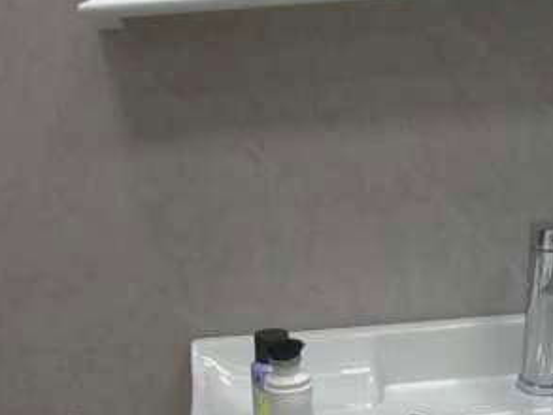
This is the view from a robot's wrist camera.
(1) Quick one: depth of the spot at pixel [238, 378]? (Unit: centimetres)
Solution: It's 82.7 centimeters away.
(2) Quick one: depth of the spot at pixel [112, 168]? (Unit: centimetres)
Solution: It's 83.3 centimeters away.
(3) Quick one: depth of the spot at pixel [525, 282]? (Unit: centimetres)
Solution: It's 90.0 centimeters away.
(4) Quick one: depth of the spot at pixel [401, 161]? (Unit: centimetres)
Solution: It's 86.4 centimeters away.
